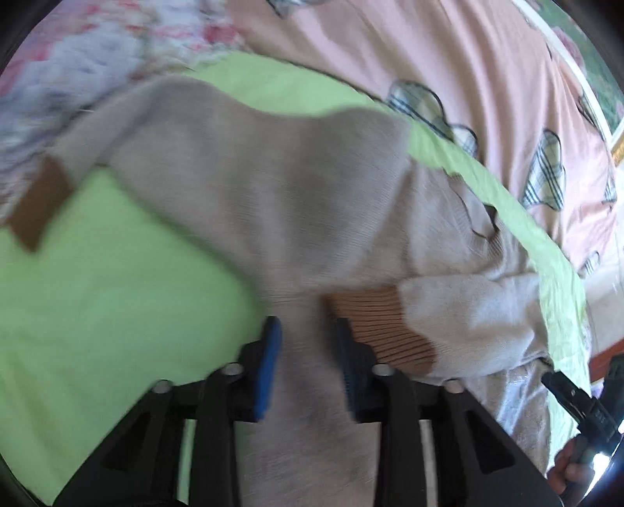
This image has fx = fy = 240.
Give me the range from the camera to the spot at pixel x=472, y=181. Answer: Around 12.5 inches.
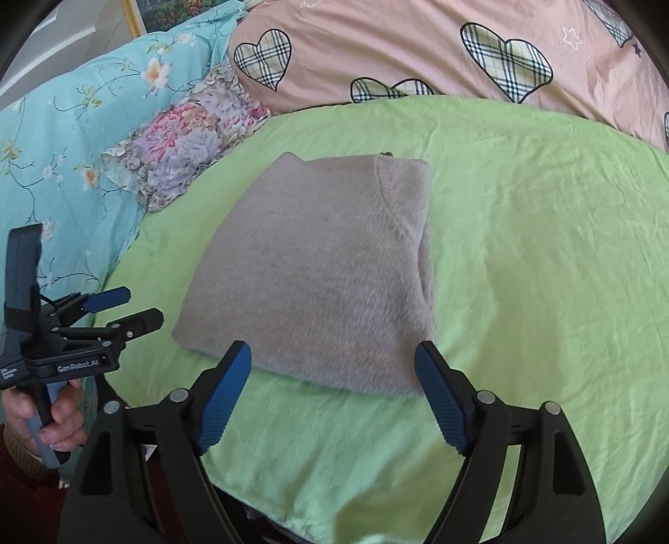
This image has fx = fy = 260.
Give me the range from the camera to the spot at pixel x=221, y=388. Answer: Around 3.1 inches.
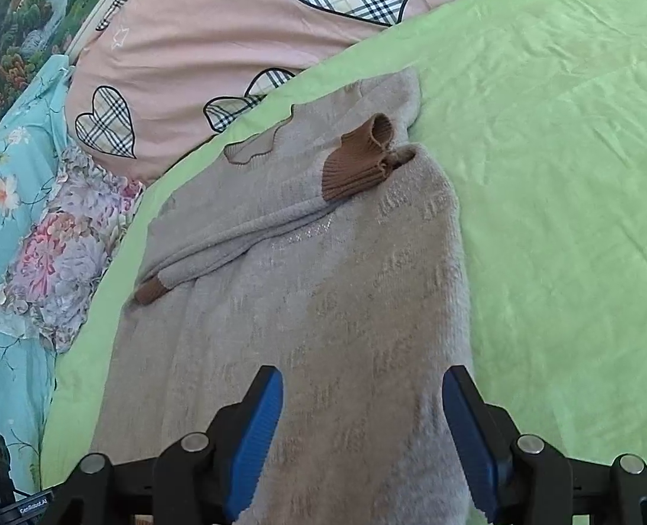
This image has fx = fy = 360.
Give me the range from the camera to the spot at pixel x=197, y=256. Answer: Around 15.7 inches.
